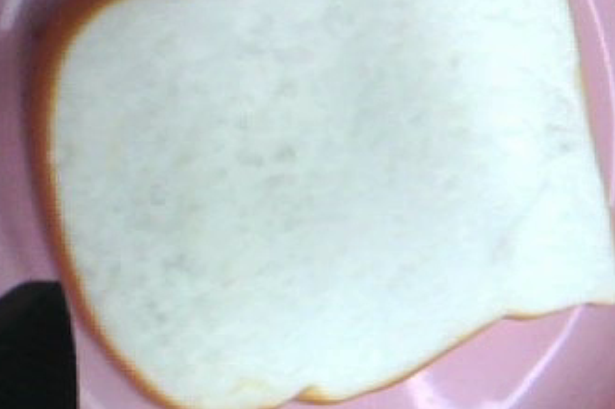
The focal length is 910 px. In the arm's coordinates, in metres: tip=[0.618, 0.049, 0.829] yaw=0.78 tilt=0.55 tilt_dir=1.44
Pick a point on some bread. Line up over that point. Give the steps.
Bread: at (318, 158)
Spot straight below the gripper: (209, 244)
Gap right in the picture ≈ 0.023 m
Gap up in the picture ≈ 0.017 m
Picture right, in the arm's axes = (cos(yaw), sin(yaw)) = (cos(0.78), sin(0.78)) = (0.711, 0.703)
Picture up, in the arm's axes = (-sin(yaw), cos(yaw)) = (-0.703, 0.711)
Move = gap right · picture right + gap up · picture up = 0.023 · (0.711, 0.703) + 0.017 · (-0.703, 0.711) = (0.004, 0.028) m
Target = tip + move = (0.618, 0.049) + (0.004, 0.028) = (0.622, 0.077) m
Distance to move = √(0.004² + 0.028²) = 0.028 m
Lined up to begin with (within 0.02 m)? 0.028 ≥ 0.02, so no
